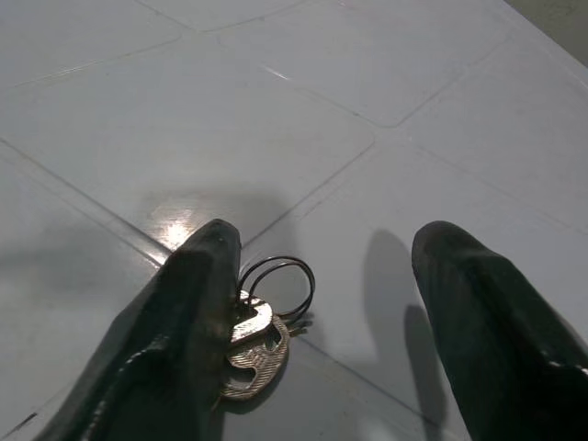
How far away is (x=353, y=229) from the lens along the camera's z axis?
127 millimetres

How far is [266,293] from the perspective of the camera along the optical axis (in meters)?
0.104

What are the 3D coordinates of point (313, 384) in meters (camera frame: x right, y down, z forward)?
(0.006, 0.041, 0.092)

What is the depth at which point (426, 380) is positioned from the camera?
98 mm

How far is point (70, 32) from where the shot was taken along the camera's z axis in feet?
0.548

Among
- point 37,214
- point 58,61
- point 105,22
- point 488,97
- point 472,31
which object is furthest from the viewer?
point 472,31

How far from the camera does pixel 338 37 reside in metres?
0.220

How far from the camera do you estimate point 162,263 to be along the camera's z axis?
0.344 feet

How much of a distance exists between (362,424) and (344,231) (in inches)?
2.28

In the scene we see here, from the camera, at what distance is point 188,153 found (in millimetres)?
134

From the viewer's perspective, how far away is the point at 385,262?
12.1cm

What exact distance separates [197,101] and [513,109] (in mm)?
175

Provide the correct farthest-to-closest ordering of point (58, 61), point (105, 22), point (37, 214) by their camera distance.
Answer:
point (105, 22) → point (58, 61) → point (37, 214)

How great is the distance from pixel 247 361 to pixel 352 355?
28 millimetres

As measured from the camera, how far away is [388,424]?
8.9 cm

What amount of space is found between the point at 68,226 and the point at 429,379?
0.108 m

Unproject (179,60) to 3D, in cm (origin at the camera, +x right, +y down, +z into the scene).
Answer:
(-5.1, -7.3, 17.1)

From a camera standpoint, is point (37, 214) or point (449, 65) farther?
point (449, 65)

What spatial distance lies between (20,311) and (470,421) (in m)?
0.105

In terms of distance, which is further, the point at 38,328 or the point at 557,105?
the point at 557,105

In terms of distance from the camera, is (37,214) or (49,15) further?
(49,15)

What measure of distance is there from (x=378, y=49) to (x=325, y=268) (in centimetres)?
16.4

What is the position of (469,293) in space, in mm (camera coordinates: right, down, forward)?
(34, 14, 71)
